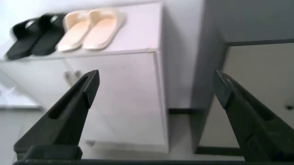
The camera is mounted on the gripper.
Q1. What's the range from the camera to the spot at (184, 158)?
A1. 820 mm

